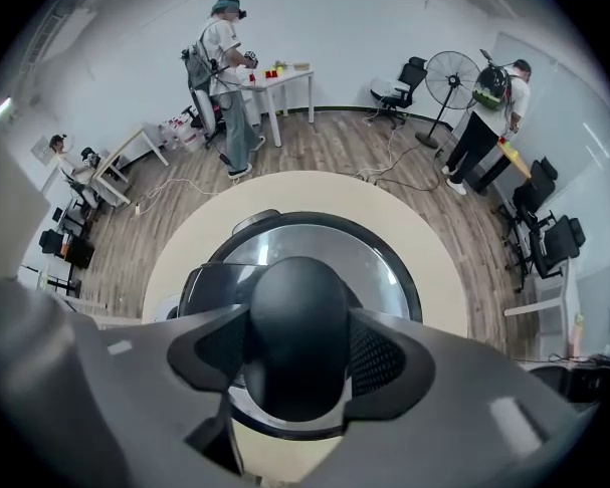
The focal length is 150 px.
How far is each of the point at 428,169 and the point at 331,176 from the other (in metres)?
1.962

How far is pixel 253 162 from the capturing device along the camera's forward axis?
1.628 meters

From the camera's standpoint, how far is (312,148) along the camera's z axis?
1.673 metres

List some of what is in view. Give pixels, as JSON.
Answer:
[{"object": "lid", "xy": [382, 258]}]

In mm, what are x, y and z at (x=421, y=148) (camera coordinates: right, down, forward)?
(1755, -1402, 1703)

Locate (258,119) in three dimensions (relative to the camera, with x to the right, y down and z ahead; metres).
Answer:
(-0.734, -2.002, 1.950)

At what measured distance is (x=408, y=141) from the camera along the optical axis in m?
1.757

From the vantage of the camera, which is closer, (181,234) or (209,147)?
(181,234)

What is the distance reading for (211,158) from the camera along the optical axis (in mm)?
1745

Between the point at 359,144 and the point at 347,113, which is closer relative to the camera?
the point at 359,144

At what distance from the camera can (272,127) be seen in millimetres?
1508

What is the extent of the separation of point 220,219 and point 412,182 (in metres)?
1.890

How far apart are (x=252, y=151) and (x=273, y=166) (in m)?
0.472

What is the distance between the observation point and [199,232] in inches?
16.99

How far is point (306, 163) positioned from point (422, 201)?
1.334 m

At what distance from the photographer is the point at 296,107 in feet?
6.606

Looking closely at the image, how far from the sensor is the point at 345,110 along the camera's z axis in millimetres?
2080

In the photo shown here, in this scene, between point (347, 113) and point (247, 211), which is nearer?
point (247, 211)
